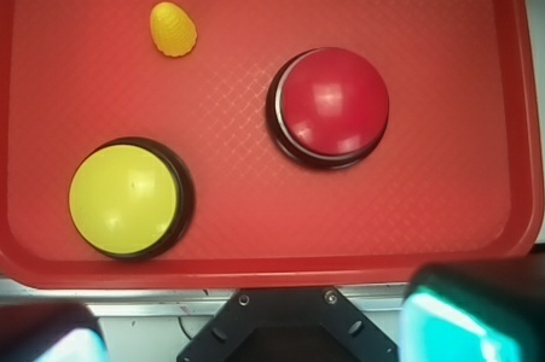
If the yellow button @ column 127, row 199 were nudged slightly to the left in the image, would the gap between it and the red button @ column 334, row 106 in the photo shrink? no
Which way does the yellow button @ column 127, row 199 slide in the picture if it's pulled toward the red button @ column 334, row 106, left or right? right
